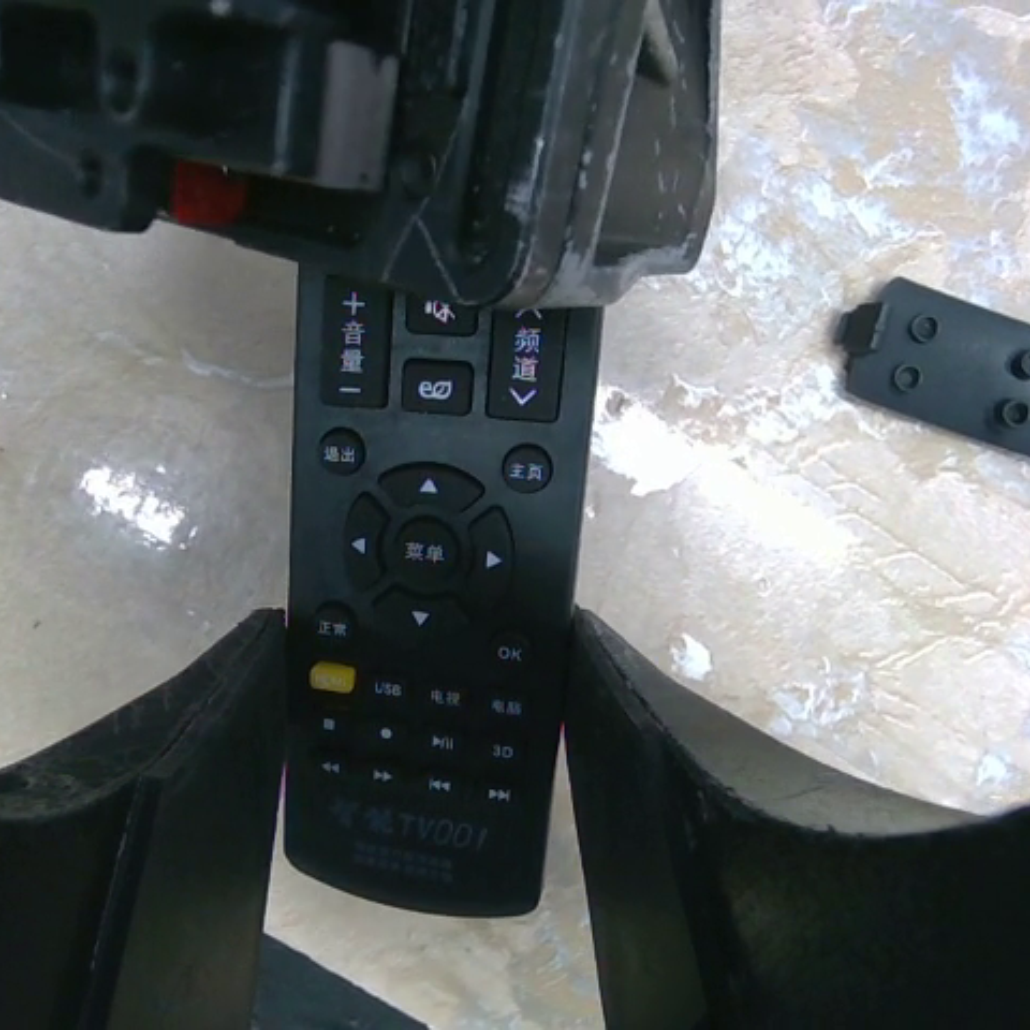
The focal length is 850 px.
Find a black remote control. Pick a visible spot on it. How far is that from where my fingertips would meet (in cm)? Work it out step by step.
Where the fingertips would meet: pixel (427, 629), depth ≈ 14.9 cm
Black remote control: pixel (445, 417), depth ≈ 12.3 cm
Forward = object depth - fingertip depth = 12.3 - 14.9 = -2.6 cm
Right of the fingertips ≈ 0.3 cm
Down from the fingertips ≈ -3.4 cm
Total distance = sqrt(forward^2 + right^2 + down^2) = sqrt((-2.6)^2 + 0.3^2 + (-3.4)^2) = 4.3 cm
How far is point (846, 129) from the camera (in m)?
0.18
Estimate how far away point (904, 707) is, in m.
0.19
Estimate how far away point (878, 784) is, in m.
0.03
